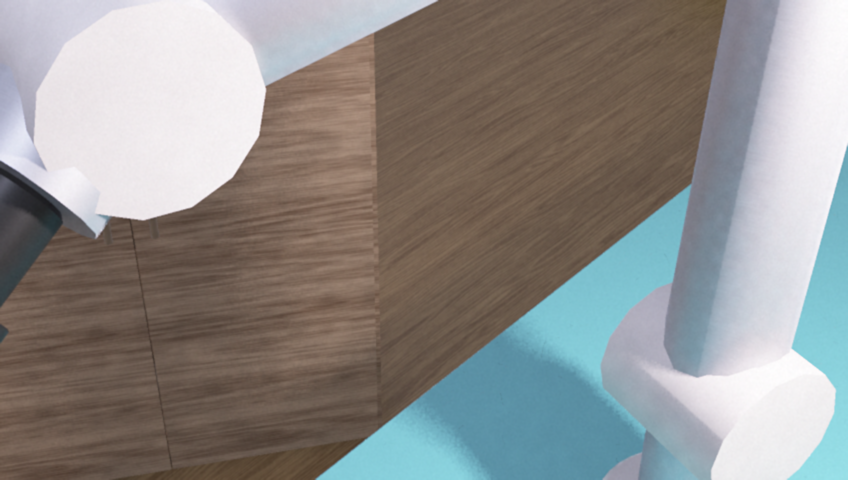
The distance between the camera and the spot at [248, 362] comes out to 172 cm.
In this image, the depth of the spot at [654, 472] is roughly 77 cm.
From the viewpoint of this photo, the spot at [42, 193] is 49 cm away.
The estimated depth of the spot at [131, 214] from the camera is 51 cm.
